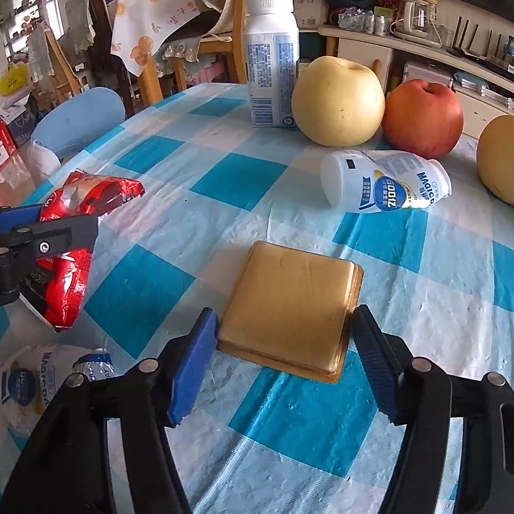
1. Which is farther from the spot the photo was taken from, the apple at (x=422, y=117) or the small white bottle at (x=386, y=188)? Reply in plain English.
Looking at the apple at (x=422, y=117) and the small white bottle at (x=386, y=188), the one further back is the apple.
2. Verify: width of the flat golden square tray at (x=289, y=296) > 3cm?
yes
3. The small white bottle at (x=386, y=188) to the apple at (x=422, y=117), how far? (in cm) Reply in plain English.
The direct distance between the small white bottle at (x=386, y=188) and the apple at (x=422, y=117) works out to 8.9cm.
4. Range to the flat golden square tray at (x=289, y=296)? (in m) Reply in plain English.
The flat golden square tray at (x=289, y=296) lies at roughly 0.119m from the camera.
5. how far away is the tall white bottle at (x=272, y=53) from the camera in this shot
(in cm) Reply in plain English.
The tall white bottle at (x=272, y=53) appears at a camera distance of 18.5cm.
